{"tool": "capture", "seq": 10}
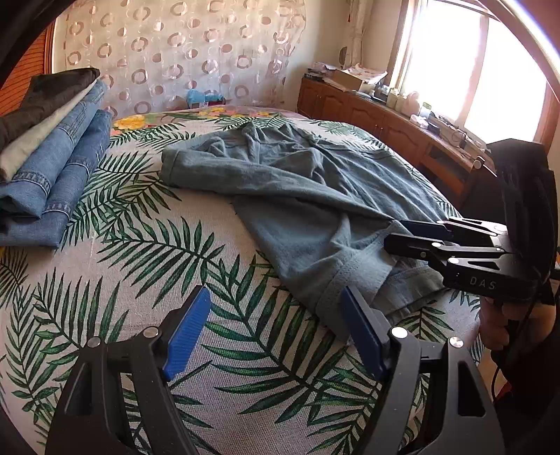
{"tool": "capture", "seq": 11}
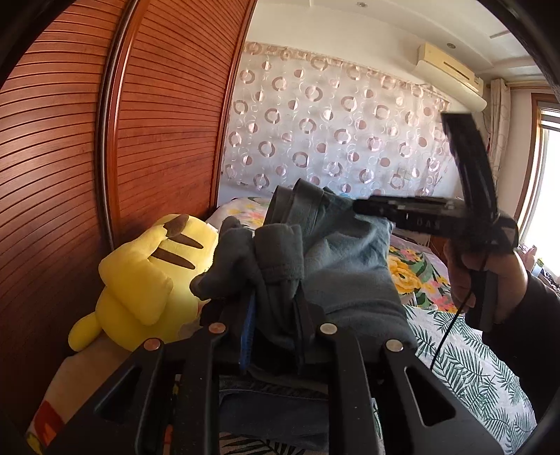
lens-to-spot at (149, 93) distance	43.8 centimeters
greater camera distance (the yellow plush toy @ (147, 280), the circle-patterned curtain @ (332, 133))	the circle-patterned curtain
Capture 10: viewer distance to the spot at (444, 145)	90.5 centimeters
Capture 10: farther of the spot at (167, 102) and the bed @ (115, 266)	the spot at (167, 102)
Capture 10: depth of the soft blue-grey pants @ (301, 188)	18.5 centimeters
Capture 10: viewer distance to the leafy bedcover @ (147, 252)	14.4 centimeters
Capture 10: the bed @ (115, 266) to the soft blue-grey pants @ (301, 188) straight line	16.5 centimeters
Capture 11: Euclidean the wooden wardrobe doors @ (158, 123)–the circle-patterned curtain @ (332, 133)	154.9 centimeters
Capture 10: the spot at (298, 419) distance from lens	8.7 centimeters
